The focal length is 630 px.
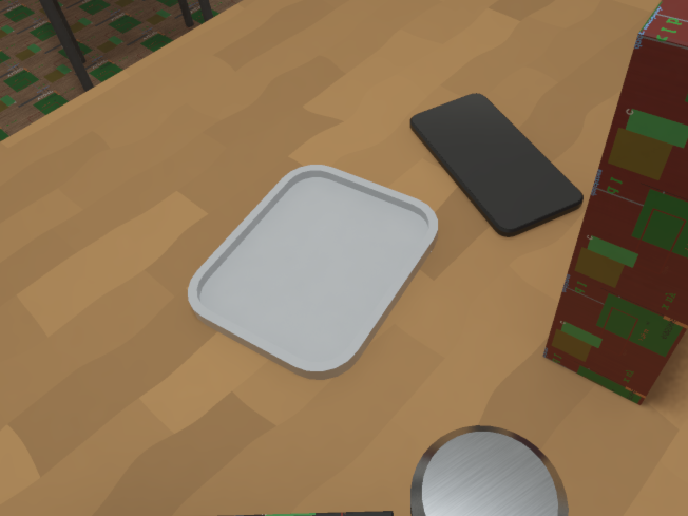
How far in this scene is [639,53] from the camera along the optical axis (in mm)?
220

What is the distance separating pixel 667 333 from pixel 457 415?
125 mm

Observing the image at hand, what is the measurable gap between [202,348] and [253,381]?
1.78 inches

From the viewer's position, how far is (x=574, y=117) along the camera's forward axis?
1.719 feet

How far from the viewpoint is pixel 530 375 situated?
38.5 centimetres

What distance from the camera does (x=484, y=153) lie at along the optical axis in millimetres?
496

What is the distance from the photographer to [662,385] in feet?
1.22

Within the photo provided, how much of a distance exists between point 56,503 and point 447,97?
0.43 m

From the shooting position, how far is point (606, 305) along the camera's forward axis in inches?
12.70

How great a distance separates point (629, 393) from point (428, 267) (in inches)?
5.88

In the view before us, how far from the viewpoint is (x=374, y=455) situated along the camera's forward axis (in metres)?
0.36

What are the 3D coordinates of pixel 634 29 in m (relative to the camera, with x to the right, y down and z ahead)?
(0.275, -0.217, 0.593)

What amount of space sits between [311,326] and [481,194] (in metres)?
0.16

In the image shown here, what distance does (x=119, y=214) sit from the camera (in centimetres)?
50.4

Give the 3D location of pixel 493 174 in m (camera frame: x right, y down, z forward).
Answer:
(0.114, -0.064, 0.481)

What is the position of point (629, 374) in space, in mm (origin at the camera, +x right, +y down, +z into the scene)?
(159, 64, 351)

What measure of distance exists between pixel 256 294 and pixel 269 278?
0.053 ft

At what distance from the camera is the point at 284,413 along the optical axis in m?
0.39
